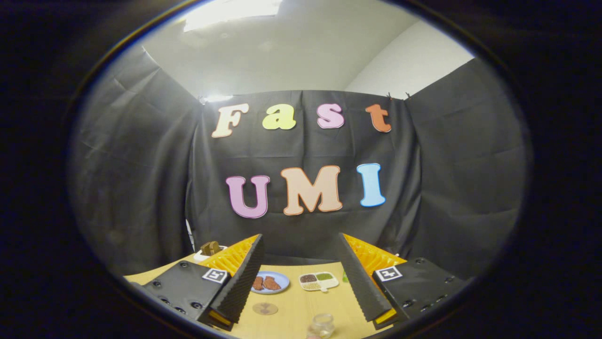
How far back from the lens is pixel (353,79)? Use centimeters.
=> Around 200.6 cm
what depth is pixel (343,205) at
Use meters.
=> Around 0.878 m
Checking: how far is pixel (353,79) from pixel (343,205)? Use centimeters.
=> Around 240.4 cm
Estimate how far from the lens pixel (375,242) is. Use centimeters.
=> Around 78.2 cm
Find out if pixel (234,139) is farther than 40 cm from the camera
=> Yes
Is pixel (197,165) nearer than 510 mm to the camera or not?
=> No
